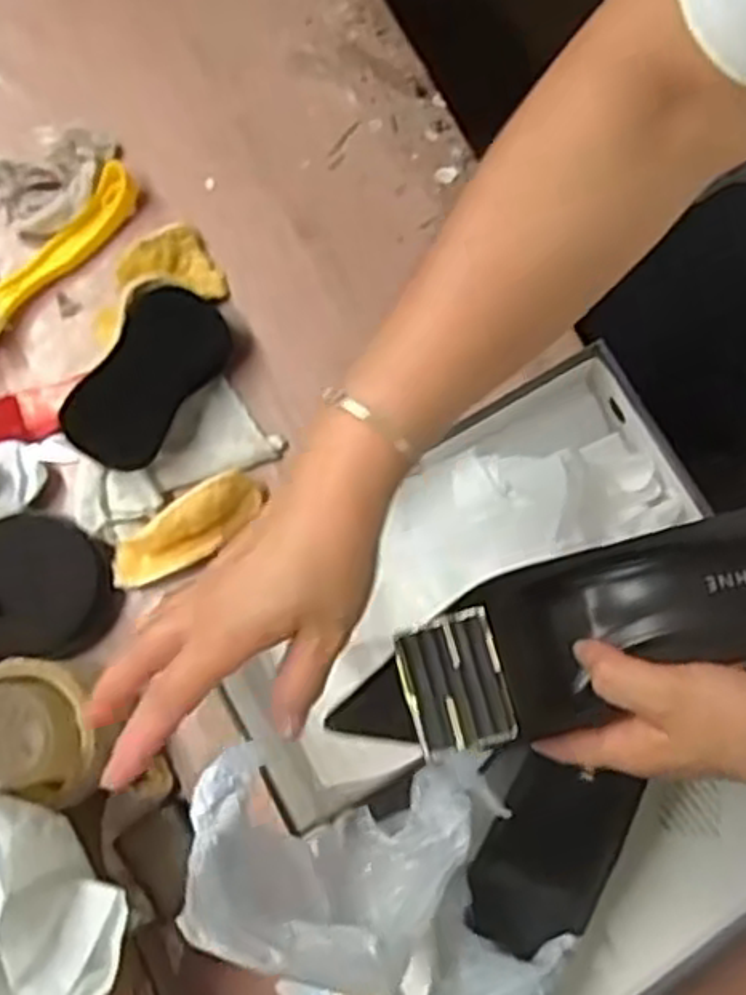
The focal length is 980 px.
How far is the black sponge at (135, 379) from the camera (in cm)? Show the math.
Endpoints: (204, 298), (94, 461)
Real span ≈ 12.9 cm
Span in pixels = √((204 − 94)² + (461 − 298)²) = 197 px
Distance from the camera = focal length × real span ÷ span in pixels = 980 × 12.9 ÷ 197 = 64.2 cm
